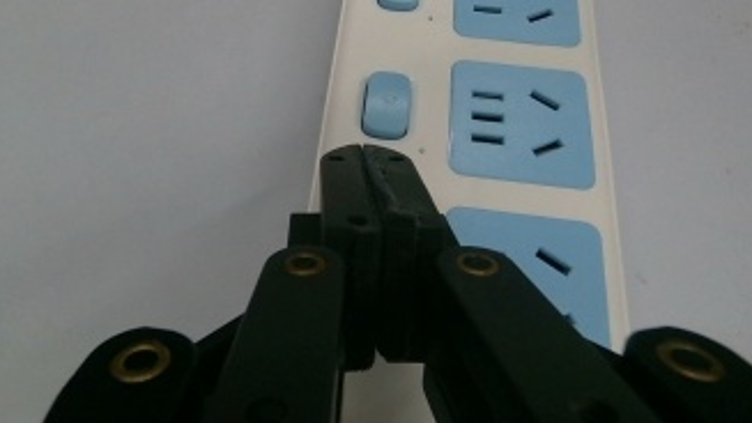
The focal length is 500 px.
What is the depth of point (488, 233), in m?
0.111
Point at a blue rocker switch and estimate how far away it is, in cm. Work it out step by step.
Position in the image: (385, 104)
Opposite edges: (364, 105), (410, 105)
Apparent span = 410 - 364 = 46 px
Real span ≈ 1.1 cm
Distance = focal length * real span / apparent span = 500 * 1.1 / 46 = 12.0 cm
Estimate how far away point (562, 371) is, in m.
0.055
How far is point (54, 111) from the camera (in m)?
0.163
